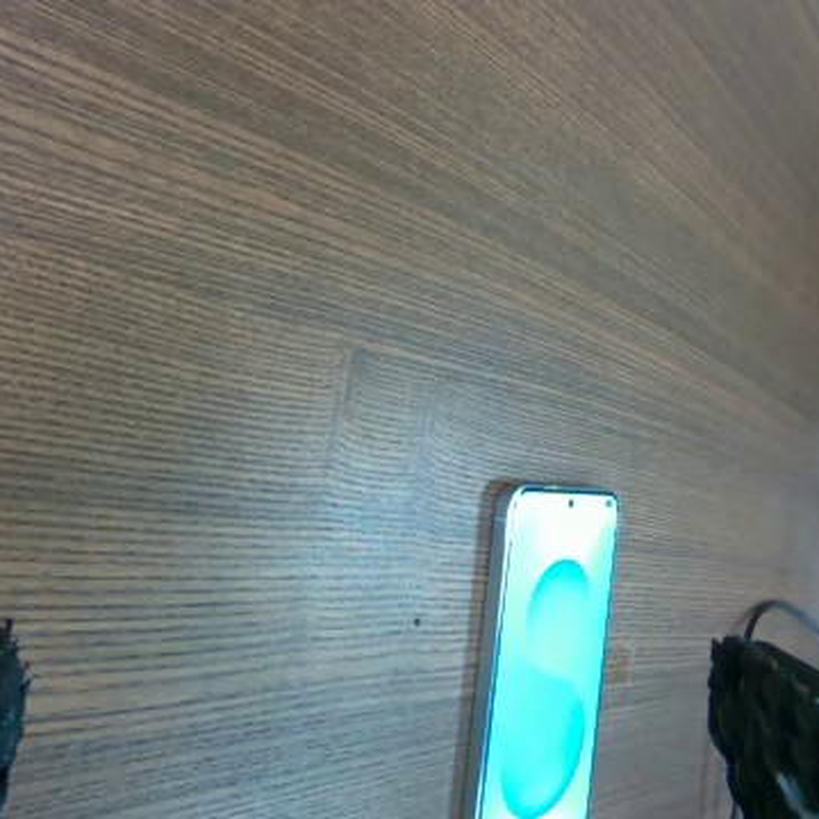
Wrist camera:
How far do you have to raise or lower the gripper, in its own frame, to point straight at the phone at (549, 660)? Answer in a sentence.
The TCP, moving up or down in gripper coordinates to center on the phone at (549, 660), needs to go 125mm down.
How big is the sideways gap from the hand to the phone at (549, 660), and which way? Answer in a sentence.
The lateral shift required before the jaws line up with the phone at (549, 660) is 61mm right.
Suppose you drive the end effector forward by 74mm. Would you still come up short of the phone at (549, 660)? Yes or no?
yes
